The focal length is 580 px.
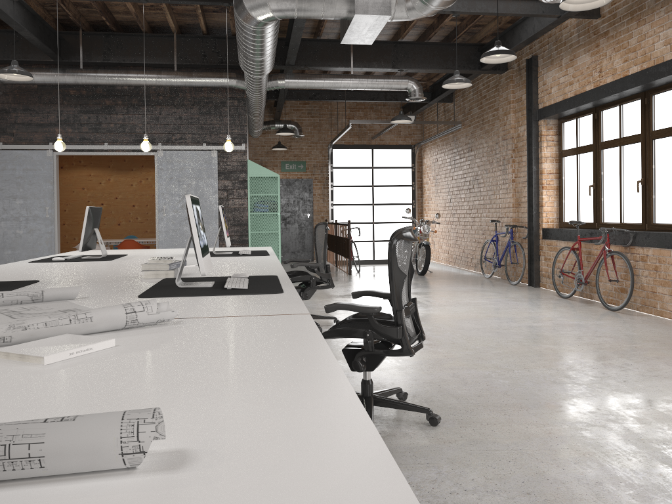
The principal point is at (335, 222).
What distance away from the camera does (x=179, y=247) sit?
30.9ft

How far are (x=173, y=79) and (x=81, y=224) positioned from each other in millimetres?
6763

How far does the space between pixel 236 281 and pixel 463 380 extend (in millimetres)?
1787

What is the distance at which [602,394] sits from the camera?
11.9 ft

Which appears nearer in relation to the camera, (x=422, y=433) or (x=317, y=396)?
(x=317, y=396)

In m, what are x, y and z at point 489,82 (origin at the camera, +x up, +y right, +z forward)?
(2.59, 2.83, 10.73)

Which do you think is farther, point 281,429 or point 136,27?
point 136,27

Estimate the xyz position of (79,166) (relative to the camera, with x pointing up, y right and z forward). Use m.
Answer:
(1.35, -6.19, 13.99)

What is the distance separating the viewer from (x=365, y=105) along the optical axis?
14947 millimetres

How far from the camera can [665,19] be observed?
6.15 m

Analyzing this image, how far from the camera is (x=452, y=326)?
5.93 metres

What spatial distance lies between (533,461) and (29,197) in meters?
8.70

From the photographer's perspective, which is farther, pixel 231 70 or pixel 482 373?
pixel 231 70

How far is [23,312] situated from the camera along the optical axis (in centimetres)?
233

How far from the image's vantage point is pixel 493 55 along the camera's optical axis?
598 cm

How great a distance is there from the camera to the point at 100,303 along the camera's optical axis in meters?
2.56

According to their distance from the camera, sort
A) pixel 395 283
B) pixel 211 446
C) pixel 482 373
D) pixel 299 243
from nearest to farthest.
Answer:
pixel 211 446
pixel 395 283
pixel 482 373
pixel 299 243

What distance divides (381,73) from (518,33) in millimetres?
4554

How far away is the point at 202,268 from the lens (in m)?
2.91

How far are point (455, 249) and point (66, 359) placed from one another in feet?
38.2

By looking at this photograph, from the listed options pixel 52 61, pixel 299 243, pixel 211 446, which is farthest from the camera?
pixel 299 243

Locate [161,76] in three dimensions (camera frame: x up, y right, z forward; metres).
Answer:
(2.20, -2.63, 8.76)

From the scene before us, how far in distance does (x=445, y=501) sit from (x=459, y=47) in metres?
8.70
